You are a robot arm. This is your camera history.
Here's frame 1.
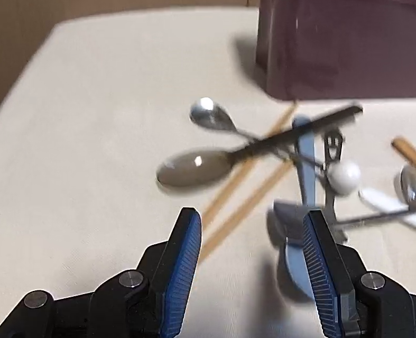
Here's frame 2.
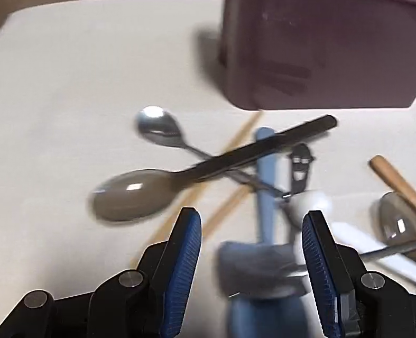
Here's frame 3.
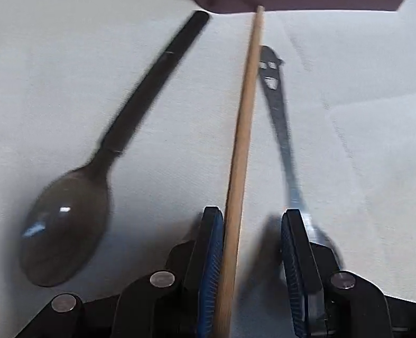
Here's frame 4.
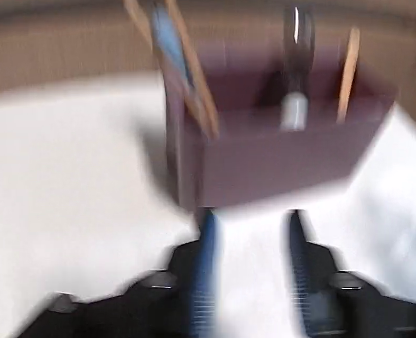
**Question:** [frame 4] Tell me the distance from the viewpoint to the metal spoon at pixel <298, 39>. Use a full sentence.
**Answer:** The metal spoon at pixel <298, 39> appears at a camera distance of 24 centimeters.

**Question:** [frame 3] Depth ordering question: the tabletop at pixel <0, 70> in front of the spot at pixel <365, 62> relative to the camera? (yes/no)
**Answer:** Yes.

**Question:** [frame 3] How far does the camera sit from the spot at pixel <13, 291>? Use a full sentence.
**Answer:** The estimated depth of the spot at pixel <13, 291> from the camera is 11 centimeters.

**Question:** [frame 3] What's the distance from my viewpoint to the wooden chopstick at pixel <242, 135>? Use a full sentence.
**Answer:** By my estimate, the wooden chopstick at pixel <242, 135> is 15 centimeters from the camera.

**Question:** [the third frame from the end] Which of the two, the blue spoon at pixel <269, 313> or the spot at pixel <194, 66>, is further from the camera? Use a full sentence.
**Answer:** Measured from the camera, the farther of the blue spoon at pixel <269, 313> and the spot at pixel <194, 66> is the spot at pixel <194, 66>.

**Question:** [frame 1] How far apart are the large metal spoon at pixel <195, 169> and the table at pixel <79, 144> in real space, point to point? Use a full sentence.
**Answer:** The 3D distance between the large metal spoon at pixel <195, 169> and the table at pixel <79, 144> comes to 9 centimeters.

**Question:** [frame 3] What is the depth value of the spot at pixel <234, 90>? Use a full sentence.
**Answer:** By my estimate, the spot at pixel <234, 90> is 16 centimeters from the camera.

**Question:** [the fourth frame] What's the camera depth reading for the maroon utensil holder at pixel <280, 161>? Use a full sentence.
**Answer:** The distance from the camera to the maroon utensil holder at pixel <280, 161> is 23 centimeters.

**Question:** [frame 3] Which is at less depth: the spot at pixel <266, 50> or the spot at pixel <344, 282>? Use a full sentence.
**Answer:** Between the spot at pixel <266, 50> and the spot at pixel <344, 282>, the one that comes first in depth is the spot at pixel <344, 282>.

